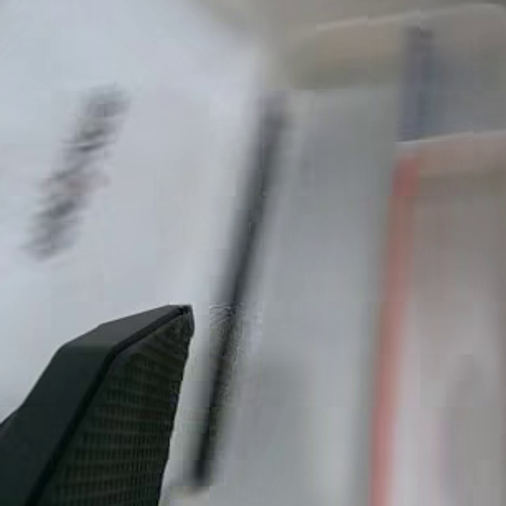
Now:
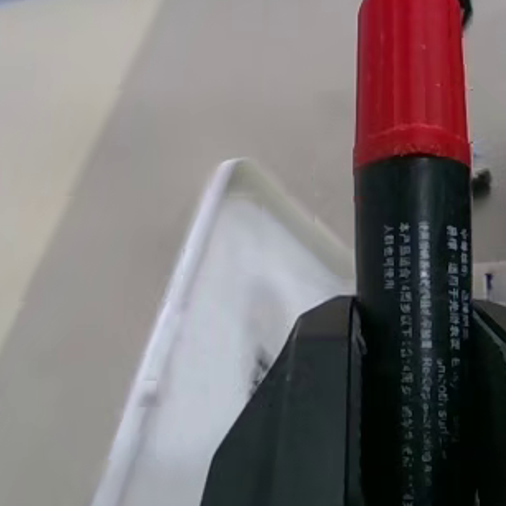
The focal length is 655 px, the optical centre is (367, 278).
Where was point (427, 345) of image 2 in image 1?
moved
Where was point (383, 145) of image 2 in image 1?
moved
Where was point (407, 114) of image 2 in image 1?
moved
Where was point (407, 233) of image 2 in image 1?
moved
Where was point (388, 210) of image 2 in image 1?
moved
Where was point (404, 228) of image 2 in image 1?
moved
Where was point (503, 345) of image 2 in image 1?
on the gripper
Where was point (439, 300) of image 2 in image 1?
moved
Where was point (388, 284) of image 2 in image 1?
moved
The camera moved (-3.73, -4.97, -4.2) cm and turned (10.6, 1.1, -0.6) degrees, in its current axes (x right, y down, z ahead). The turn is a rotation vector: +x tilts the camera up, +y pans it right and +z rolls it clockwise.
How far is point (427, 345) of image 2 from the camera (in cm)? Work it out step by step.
Match in image 1: it moved, so can't triangulate
Depth by eye ≈ 8.4 cm
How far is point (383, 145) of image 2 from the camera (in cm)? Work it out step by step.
Match in image 1: it moved, so can't triangulate
Depth by eye ≈ 9.4 cm
